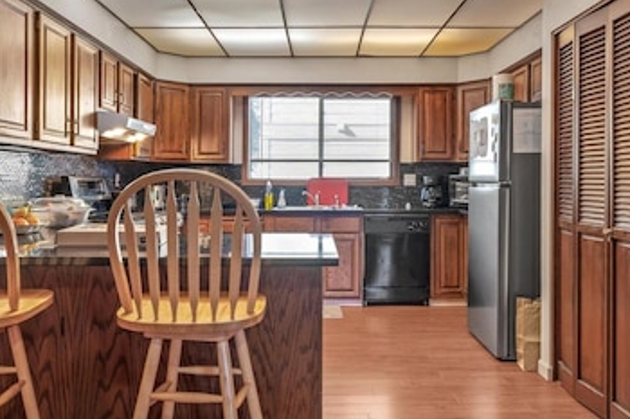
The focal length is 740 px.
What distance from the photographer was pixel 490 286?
4.78 m

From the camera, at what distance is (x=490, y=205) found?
4.76m

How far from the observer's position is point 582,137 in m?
3.71

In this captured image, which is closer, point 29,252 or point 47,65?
point 29,252

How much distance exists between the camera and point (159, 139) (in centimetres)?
671

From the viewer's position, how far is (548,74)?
4.16 m

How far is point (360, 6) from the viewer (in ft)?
16.6

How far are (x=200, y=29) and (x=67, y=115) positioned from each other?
1.86m

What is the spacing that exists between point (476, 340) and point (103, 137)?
2.94 metres

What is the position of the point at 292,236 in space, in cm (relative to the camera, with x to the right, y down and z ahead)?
(-10, 12, 316)

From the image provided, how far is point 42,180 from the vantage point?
476cm

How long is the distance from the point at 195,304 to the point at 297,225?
15.3 ft

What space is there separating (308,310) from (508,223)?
2297 millimetres

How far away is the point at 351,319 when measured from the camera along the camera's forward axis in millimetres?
6026

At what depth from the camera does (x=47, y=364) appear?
8.44 ft

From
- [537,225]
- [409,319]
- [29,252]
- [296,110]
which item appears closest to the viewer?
[29,252]

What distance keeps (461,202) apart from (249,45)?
7.62ft

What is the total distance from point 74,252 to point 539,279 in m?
3.02

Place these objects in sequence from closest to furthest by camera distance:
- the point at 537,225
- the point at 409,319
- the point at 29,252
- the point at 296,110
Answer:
the point at 29,252
the point at 537,225
the point at 409,319
the point at 296,110

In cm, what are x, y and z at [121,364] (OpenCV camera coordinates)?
(-69, 55, 258)

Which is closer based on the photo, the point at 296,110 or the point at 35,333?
the point at 35,333

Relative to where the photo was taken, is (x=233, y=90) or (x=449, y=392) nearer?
(x=449, y=392)

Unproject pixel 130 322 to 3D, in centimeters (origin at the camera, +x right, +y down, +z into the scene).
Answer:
(-51, 31, 201)
